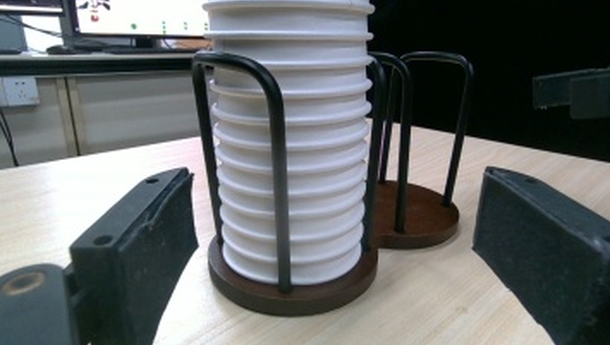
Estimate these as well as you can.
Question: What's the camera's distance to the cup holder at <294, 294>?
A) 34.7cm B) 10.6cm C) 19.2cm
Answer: C) 19.2cm

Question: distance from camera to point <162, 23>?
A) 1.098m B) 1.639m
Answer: B) 1.639m

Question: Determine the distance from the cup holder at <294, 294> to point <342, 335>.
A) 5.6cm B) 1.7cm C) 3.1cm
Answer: C) 3.1cm

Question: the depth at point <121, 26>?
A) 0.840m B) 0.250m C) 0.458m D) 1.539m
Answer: D) 1.539m

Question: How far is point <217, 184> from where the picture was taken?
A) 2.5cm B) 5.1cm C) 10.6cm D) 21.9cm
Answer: D) 21.9cm

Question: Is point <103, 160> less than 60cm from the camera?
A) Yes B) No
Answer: A) Yes

